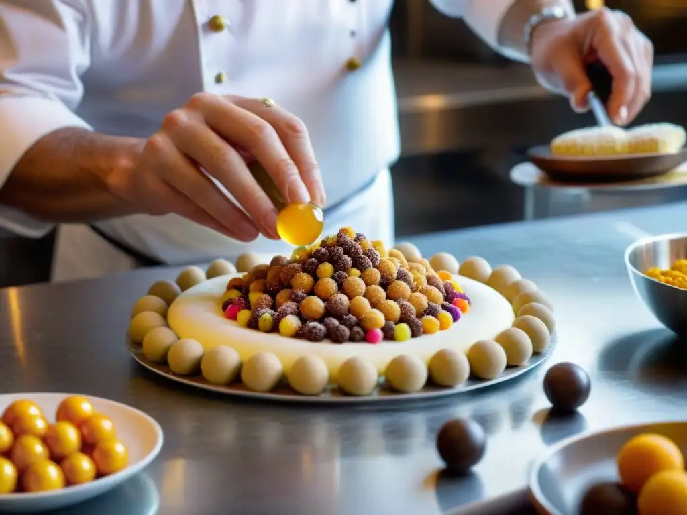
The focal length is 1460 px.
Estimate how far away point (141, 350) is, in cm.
103.6
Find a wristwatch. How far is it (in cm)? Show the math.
Pixel: (539, 20)
Edges: (522, 39), (559, 5)
Span in pixels = √((559 − 522)² + (39 − 5)²) = 50 px
Actual span ≈ 5.0 cm
Depth = focal length × actual span / span in pixels = 1460 × 5.0 / 50 = 146.0 cm
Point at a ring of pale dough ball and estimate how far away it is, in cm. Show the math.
Pixel: (449, 368)
Edges: (429, 367), (469, 369)
Span in pixels = √((469 − 429)² + (369 − 367)²) = 40 px
Actual span ≈ 2.7 cm
Depth = focal length × actual span / span in pixels = 1460 × 2.7 / 40 = 98.6 cm
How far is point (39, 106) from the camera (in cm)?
123.6
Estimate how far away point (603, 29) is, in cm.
135.5
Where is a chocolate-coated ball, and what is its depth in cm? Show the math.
Pixel: (461, 444)
Edges: (456, 473), (465, 419)
Span in pixels = √((465 − 456)² + (473 − 419)²) = 55 px
Actual span ≈ 3.2 cm
Depth = focal length × actual span / span in pixels = 1460 × 3.2 / 55 = 84.9 cm
